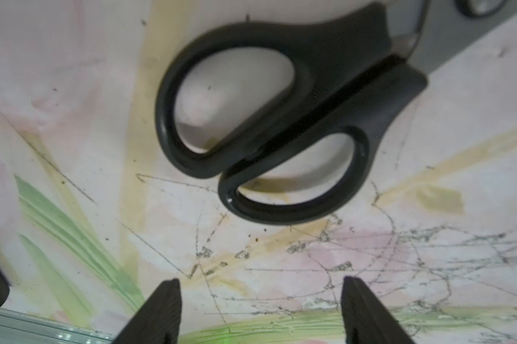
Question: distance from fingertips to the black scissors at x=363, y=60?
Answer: That's about 77mm.

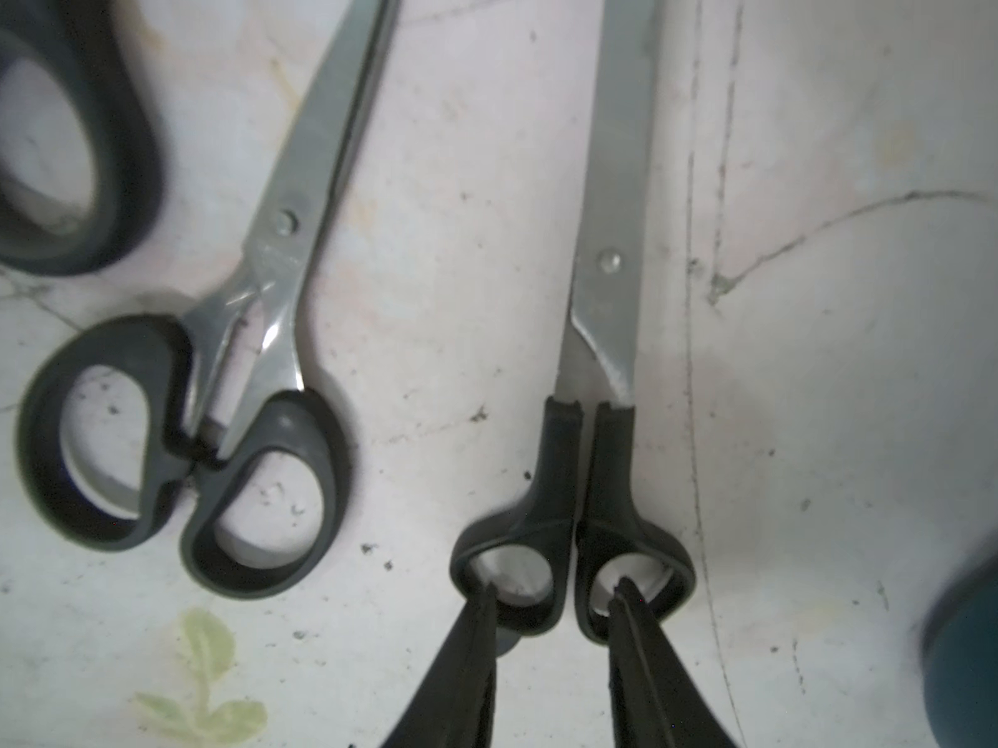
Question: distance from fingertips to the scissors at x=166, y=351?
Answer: That's about 89mm.

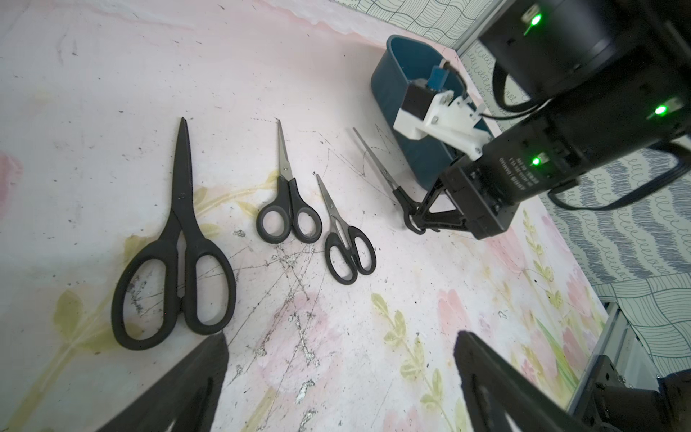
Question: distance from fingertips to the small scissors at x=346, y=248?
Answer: That's about 161mm.

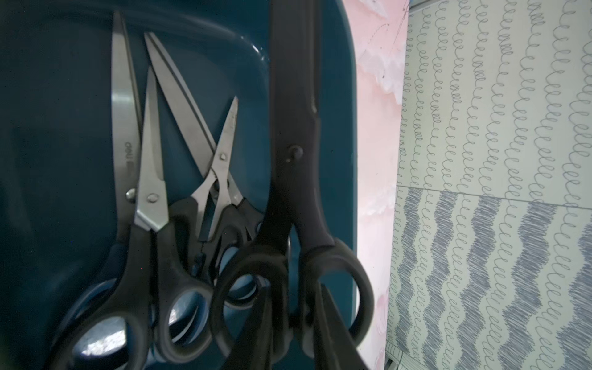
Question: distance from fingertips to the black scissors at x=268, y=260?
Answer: That's about 26mm.

